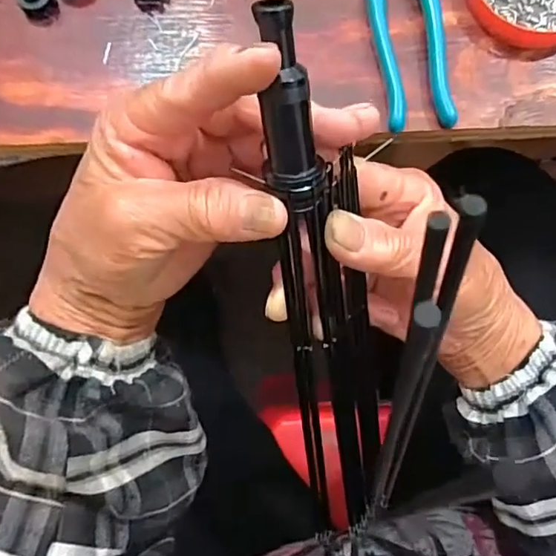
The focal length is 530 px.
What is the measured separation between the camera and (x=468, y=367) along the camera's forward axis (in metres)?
0.269

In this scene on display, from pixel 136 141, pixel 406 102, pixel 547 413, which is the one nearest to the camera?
pixel 136 141

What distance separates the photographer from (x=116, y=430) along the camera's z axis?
25.2cm

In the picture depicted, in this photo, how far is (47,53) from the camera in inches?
12.55

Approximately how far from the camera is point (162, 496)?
0.890 ft

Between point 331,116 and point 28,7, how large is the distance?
0.710 feet

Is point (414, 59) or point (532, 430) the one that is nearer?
point (532, 430)

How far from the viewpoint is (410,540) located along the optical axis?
0.338 metres

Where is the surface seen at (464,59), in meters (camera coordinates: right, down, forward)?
(0.111, -0.130, 0.300)

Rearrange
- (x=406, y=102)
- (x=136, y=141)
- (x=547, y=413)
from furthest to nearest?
1. (x=406, y=102)
2. (x=547, y=413)
3. (x=136, y=141)

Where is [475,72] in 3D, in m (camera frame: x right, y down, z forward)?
(0.117, -0.121, 0.299)

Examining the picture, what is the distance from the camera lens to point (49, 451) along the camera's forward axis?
0.745 feet

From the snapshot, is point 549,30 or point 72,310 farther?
point 549,30

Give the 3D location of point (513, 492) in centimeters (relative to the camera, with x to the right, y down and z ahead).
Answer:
(11.6, 10.5, 25.1)

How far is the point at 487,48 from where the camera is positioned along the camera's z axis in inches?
11.82

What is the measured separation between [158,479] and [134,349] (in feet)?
0.215

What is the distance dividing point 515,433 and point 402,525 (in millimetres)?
135

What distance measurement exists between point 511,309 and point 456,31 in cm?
17.1

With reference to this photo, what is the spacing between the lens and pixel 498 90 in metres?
0.295

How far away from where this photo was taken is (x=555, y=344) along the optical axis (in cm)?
25.8

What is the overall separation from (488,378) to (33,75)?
0.297 m

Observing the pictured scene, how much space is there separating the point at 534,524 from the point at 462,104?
22.7 cm

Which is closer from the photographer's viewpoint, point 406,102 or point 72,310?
point 72,310
